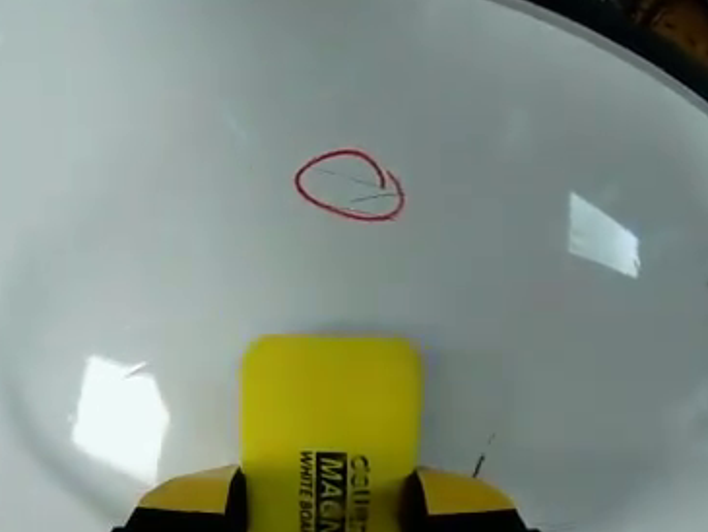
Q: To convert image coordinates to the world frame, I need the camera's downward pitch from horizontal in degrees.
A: 75 degrees
